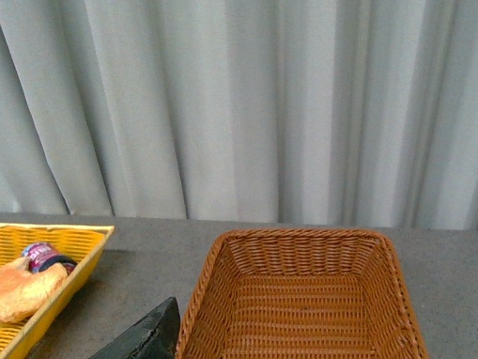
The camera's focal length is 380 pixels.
Operator: Is the basket at <301, 350> still farther away than 10cm along the line the tool tip is pointing?
Robot: yes
Operator: sideways and vertical correction to aim the gripper at the basket at <301, 350>? Give it in centimeters. Reply in plain English.
Robot: Approximately 0.2cm left and 26.5cm down.
